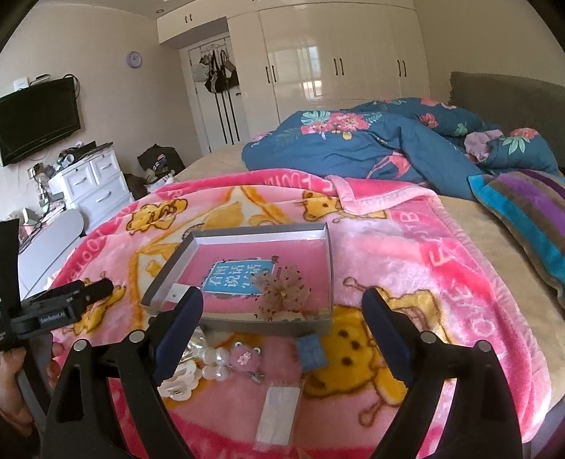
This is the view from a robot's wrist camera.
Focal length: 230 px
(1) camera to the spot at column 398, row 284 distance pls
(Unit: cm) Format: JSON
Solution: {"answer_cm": 31.0}
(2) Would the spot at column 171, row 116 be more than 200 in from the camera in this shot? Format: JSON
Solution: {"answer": false}
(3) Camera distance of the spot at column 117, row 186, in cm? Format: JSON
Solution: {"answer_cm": 133.9}
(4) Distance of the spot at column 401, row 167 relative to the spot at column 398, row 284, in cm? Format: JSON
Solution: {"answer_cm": 42.9}
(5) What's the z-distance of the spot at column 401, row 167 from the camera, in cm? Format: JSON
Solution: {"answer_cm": 59.1}
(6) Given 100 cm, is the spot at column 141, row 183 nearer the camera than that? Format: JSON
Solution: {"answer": false}
